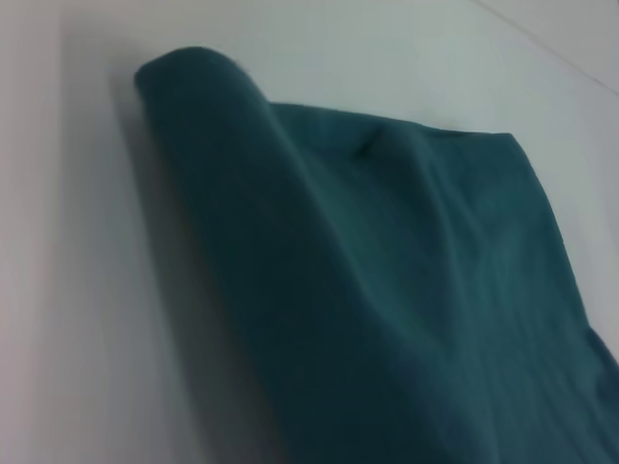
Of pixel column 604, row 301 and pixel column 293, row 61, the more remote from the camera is pixel column 604, row 301.
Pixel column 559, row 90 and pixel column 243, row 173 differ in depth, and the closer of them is pixel column 243, row 173.
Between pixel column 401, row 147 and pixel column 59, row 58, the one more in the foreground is pixel column 59, row 58.
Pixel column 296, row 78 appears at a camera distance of 30.4 cm.
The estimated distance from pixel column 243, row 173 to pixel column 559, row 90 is 43.0 cm.
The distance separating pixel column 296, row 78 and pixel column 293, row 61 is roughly 0.9 cm.
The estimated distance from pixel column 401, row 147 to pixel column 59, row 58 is 16.1 cm.
